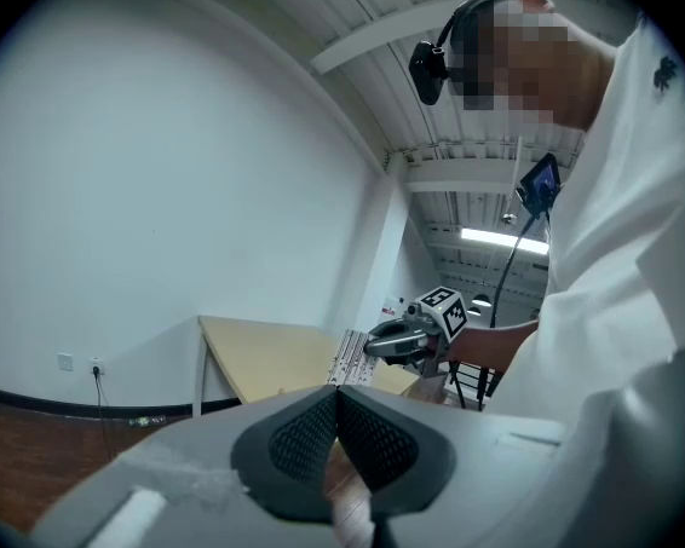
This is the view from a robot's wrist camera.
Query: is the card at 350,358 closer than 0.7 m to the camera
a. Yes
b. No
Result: a.
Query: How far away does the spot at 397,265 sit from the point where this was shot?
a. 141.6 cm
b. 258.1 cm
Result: b.
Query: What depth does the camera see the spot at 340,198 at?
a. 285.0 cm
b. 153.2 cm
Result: b.
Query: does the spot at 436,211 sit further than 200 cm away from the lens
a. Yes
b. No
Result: a.
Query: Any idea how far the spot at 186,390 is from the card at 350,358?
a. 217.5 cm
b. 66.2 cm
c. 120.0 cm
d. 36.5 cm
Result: c.
